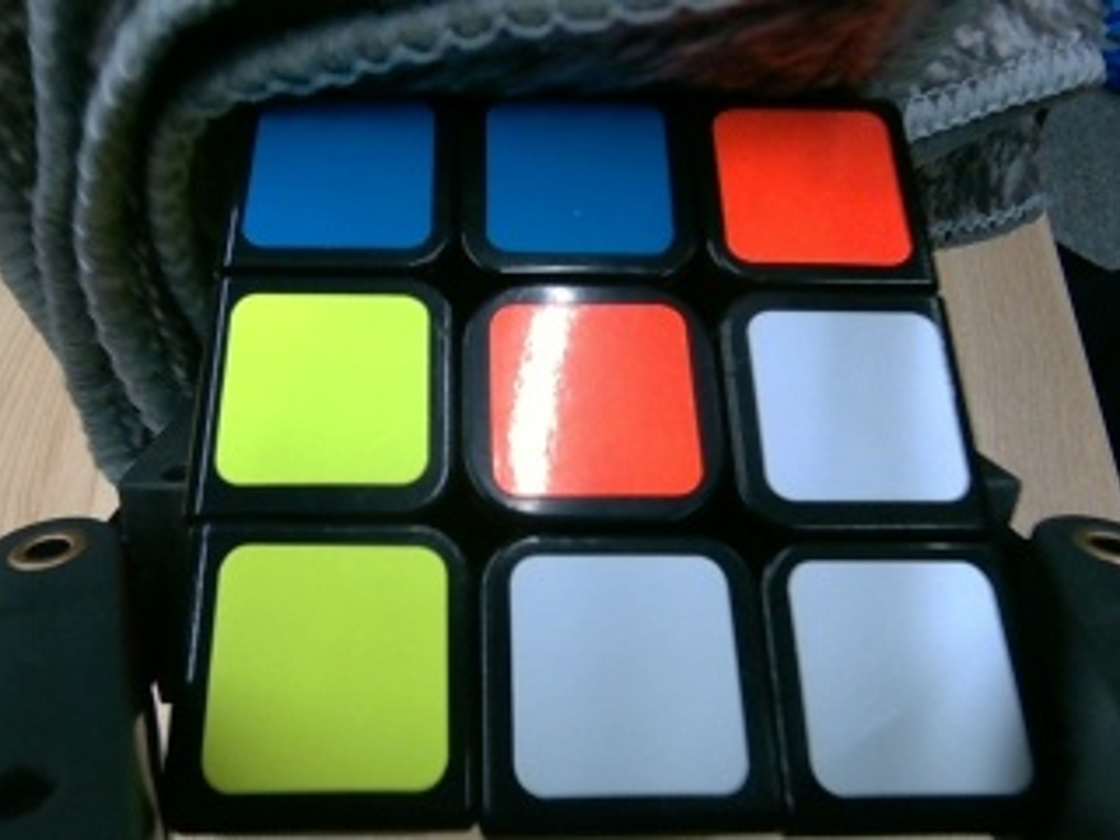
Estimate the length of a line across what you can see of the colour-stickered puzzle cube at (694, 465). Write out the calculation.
Actual size ≈ 7.2 cm
Endpoints: (194, 465), (978, 465)
Apparent size = 978 - 194 = 784 px
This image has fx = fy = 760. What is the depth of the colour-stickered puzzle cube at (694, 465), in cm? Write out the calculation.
Distance = focal length × actual size / apparent size = 760 × 7.2 / 784 = 7.0 cm
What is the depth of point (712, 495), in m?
0.068
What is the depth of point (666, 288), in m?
0.075
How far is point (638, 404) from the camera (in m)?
0.071
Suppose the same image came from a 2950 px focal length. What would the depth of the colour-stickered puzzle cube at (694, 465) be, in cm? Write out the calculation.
Distance = focal length × actual size / apparent size = 2950 × 7.2 / 784 = 27.1 cm
